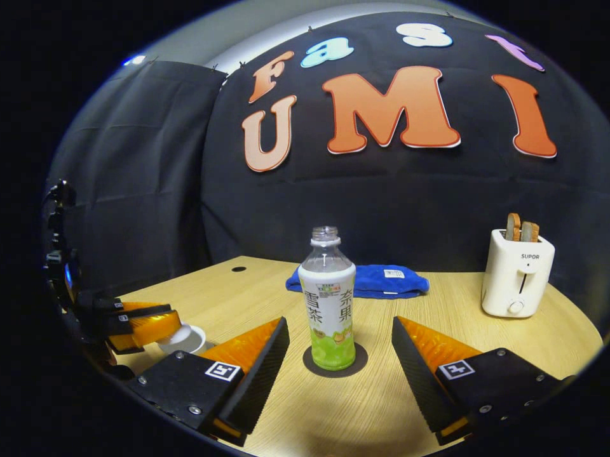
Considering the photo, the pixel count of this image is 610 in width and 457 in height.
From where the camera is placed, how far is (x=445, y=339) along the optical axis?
75 mm

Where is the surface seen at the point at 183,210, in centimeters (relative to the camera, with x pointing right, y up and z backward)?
(-67.3, 12.7, -86.8)

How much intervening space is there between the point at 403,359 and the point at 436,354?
0.097ft

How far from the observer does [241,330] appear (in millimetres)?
307

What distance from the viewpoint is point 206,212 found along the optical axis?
0.907 meters

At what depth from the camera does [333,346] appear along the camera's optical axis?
0.189 meters

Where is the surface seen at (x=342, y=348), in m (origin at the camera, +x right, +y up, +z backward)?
(0.040, -0.168, -0.190)

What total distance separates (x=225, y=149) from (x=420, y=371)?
959 mm

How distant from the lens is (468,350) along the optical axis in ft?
0.173

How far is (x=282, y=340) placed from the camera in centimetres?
11.4

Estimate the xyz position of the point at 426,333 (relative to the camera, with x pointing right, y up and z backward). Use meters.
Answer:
(0.077, -0.078, -0.088)

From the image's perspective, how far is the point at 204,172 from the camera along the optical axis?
853 mm

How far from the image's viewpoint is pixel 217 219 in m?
0.878

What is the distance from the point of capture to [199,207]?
885 millimetres
